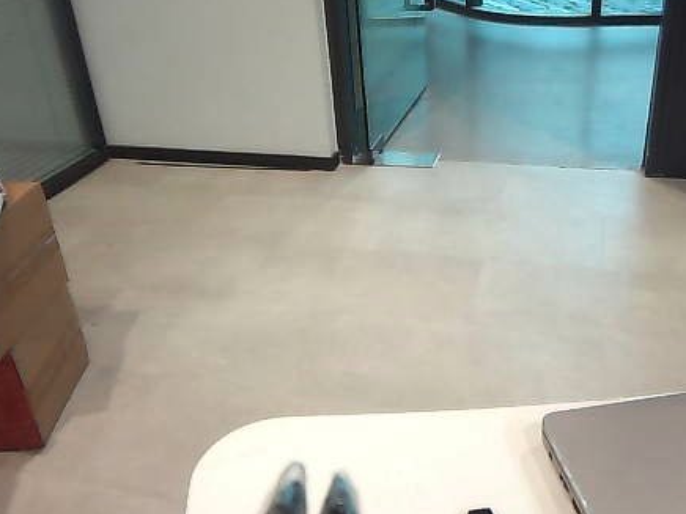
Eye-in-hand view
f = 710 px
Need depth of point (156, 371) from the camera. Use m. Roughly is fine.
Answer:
Depth: 1.7 meters.
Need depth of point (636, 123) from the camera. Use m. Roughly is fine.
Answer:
Depth: 2.8 meters.
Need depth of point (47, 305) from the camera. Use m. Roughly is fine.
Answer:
Depth: 1.5 meters.
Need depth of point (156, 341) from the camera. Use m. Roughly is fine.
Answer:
Depth: 1.8 meters.
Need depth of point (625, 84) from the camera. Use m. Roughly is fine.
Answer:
Depth: 3.1 meters.
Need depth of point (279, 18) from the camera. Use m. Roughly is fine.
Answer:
Depth: 2.4 meters.
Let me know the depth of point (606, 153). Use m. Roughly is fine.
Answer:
That's 2.6 meters.
